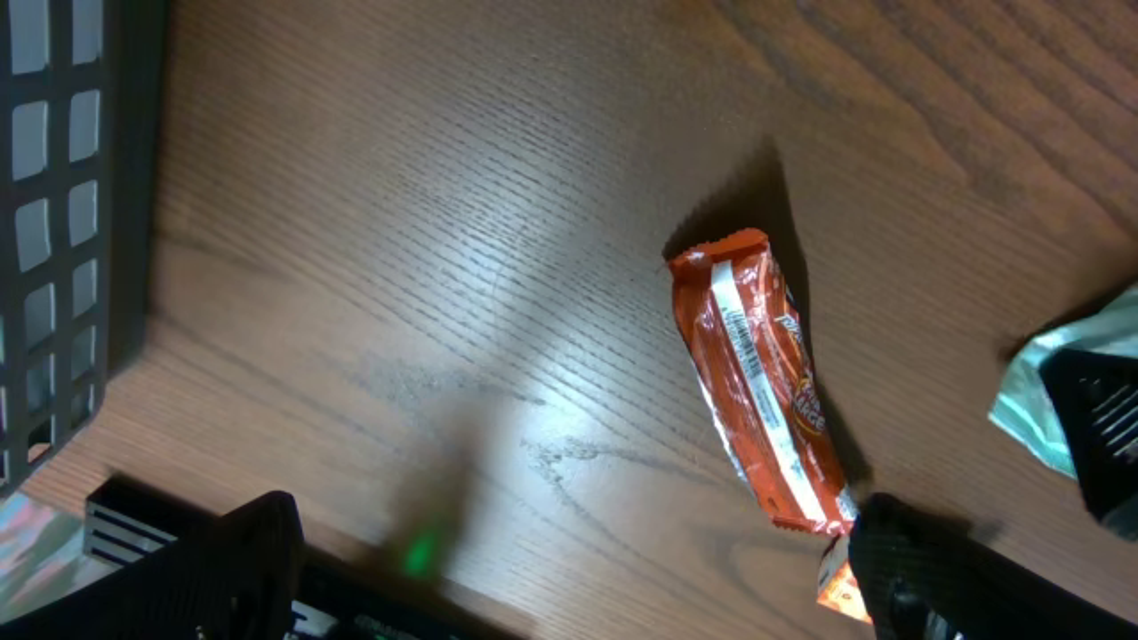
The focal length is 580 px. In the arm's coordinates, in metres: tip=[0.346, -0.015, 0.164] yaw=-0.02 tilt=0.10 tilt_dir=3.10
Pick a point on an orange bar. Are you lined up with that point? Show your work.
Orange bar: at (765, 381)
Spot straight below the gripper: (614, 222)
Error right in the picture ~ 0.068 m
Error up in the picture ~ -0.058 m
Picture right, in the arm's axes = (cos(yaw), sin(yaw)) = (cos(-0.02), sin(-0.02)) = (1.000, -0.020)
Picture up, in the arm's axes = (-sin(yaw), cos(yaw)) = (0.020, 1.000)
Move = error right * picture right + error up * picture up = 0.068 * (1.000, -0.020) + (-0.058) * (0.020, 1.000) = (0.067, -0.059) m
New position = tip + move = (0.346, -0.015) + (0.067, -0.059) = (0.413, -0.074) m
Distance to move = sqrt(0.067**2 + (-0.059)**2) = 0.089 m
Lined up (within 0.02 m)? 0.089 >= 0.02, so no
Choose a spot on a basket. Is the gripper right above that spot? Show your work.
Basket: at (123, 178)
Spot straight below the gripper: (614, 222)
Error right in the picture ~ -0.216 m
Error up in the picture ~ 0.016 m
Picture right, in the arm's axes = (cos(yaw), sin(yaw)) = (cos(-0.02), sin(-0.02)) = (1.000, -0.020)
Picture up, in the arm's axes = (-sin(yaw), cos(yaw)) = (0.020, 1.000)
Move = error right * picture right + error up * picture up = -0.216 * (1.000, -0.020) + 0.016 * (0.020, 1.000) = (-0.216, 0.020) m
New position = tip + move = (0.346, -0.015) + (-0.216, 0.020) = (0.130, 0.005) m
Distance to move = sqrt((-0.216)**2 + 0.020**2) = 0.217 m
Lined up (within 0.02 m)? 0.217 >= 0.02, so no
